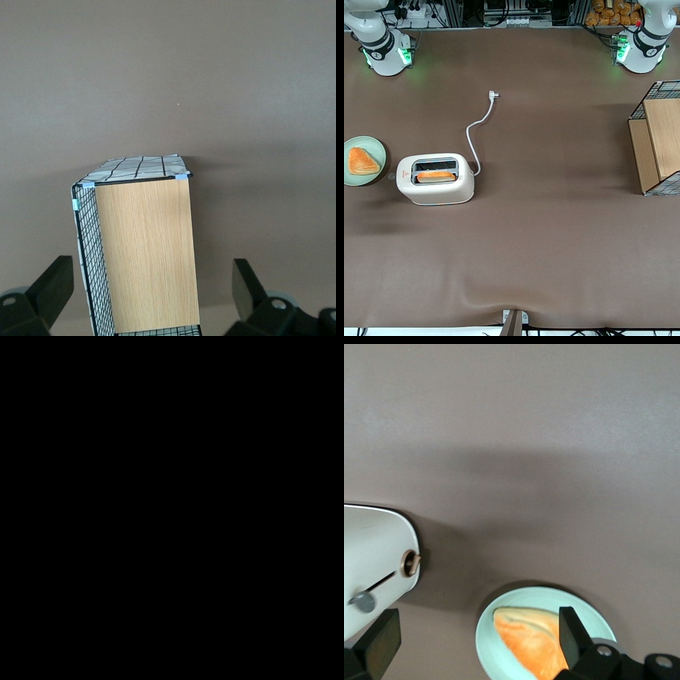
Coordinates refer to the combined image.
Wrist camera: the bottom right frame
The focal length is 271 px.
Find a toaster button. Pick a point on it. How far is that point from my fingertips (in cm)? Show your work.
Where the fingertips would meet: at (482, 605), depth ≈ 15.5 cm
Toaster button: at (362, 601), depth ≈ 27.8 cm
Forward = object depth − fingertip depth = 27.8 − 15.5 = 12.3 cm
Right of the fingertips ≈ -13.2 cm
Down from the fingertips ≈ 3.9 cm
Total distance = √(forward² + right² + down²) = √(12.3² + (-13.2)² + 3.9²) = 18.5 cm
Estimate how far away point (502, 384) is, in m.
0.335
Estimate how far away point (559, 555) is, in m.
0.364
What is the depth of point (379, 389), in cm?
38.0
